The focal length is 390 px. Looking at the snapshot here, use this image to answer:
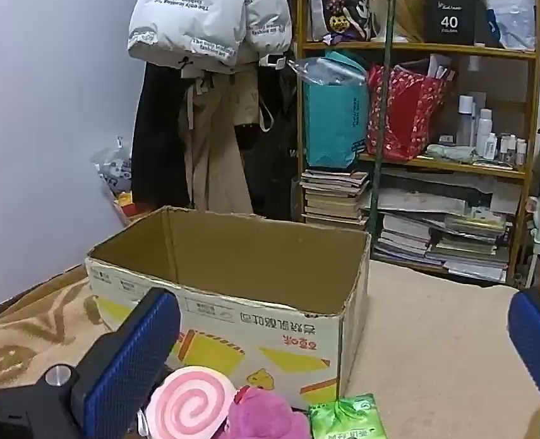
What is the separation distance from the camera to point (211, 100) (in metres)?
1.127

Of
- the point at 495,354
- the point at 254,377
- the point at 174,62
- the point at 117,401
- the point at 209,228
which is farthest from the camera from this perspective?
the point at 174,62

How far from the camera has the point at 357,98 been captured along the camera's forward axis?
1.007 metres

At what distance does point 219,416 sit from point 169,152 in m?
0.974

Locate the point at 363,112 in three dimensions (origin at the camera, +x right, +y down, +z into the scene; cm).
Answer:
(25.7, -29.8, 103.6)

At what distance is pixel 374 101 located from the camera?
1014 millimetres

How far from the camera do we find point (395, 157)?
103.0 cm

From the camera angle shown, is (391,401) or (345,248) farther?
(345,248)

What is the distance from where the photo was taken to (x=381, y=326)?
412 millimetres

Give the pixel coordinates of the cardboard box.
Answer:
[246, 296]

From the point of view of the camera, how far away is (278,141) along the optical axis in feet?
4.233

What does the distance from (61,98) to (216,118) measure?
53.0cm

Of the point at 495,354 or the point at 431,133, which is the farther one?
the point at 431,133

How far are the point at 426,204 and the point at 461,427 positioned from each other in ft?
2.903

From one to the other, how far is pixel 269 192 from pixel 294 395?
102.9 cm

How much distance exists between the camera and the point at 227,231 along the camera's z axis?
1.429ft

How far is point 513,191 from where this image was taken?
3.103ft

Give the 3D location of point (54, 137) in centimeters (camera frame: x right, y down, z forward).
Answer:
(-71.2, -23.7, 110.6)
